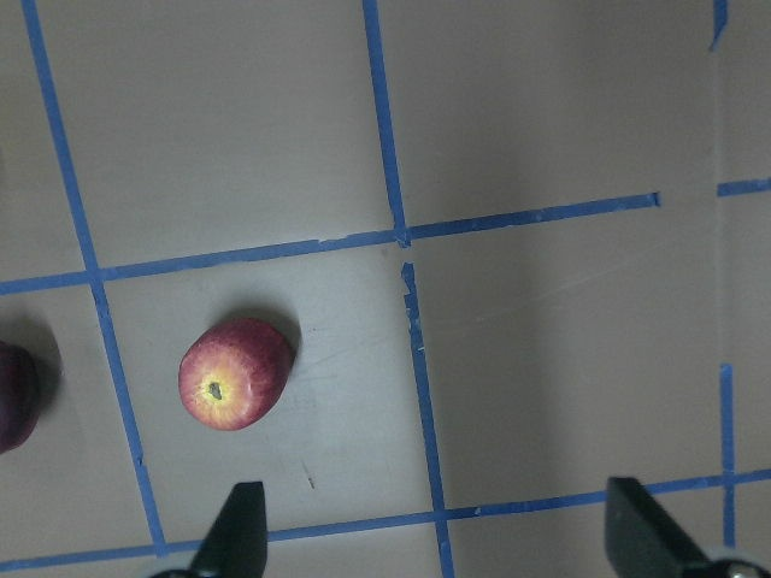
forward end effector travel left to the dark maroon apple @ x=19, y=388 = 240 millimeters
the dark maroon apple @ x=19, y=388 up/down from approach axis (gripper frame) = Down: 41 millimeters
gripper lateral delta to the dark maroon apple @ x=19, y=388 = Left: 283 millimeters
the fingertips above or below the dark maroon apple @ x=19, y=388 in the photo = Below
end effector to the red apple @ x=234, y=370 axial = 214 millimeters
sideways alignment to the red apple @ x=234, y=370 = Left: 118 millimeters
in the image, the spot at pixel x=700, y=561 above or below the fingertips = Below
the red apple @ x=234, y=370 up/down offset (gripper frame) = Down: 20 millimeters
